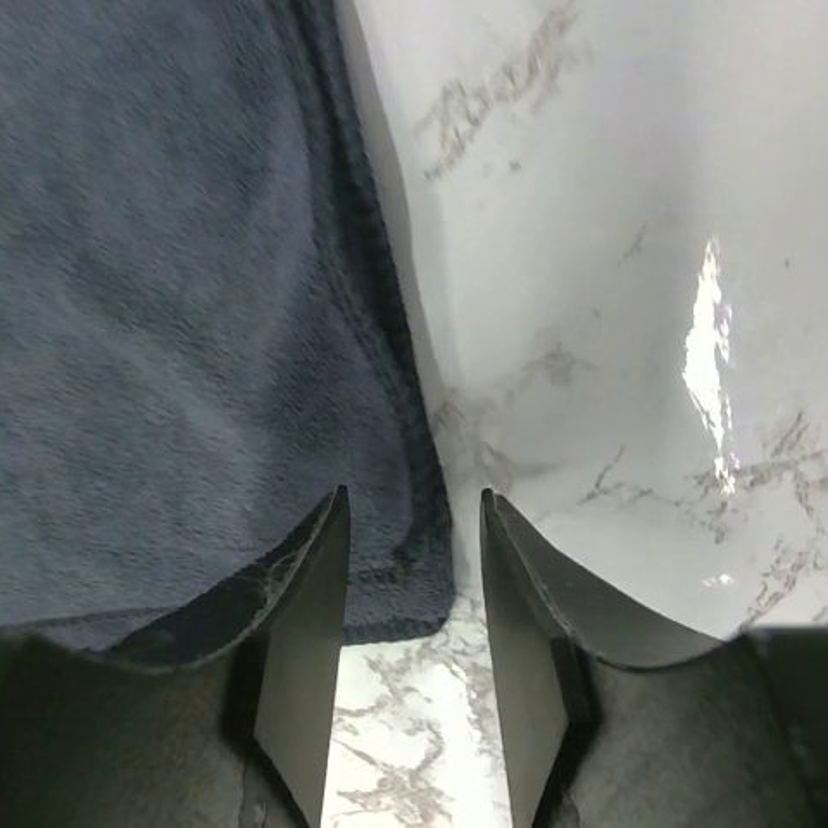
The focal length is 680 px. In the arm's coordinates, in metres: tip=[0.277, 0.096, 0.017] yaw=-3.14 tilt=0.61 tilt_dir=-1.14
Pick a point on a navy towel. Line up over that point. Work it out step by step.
Navy towel: at (142, 349)
Going straight down, the gripper lands at: (425, 490)
Gap right in the picture ≈ -0.072 m
Gap up in the picture ≈ 0.029 m
Picture right, in the arm's axes = (cos(yaw), sin(yaw)) = (cos(-3.14), sin(-3.14)) = (-1.000, -0.002)
Picture up, in the arm's axes = (-sin(yaw), cos(yaw)) = (0.002, -1.000)
Move = gap right × picture right + gap up × picture up = -0.072 × (-1.000, -0.002) + 0.029 × (0.002, -1.000) = (0.072, -0.029) m
Target = tip + move = (0.277, 0.096) + (0.072, -0.029) = (0.349, 0.067) m
Length of the move = √(0.072² + (-0.029)²) = 0.078 m
Lined up before the move (within 0.02 m)? 0.078 ≥ 0.02, so no
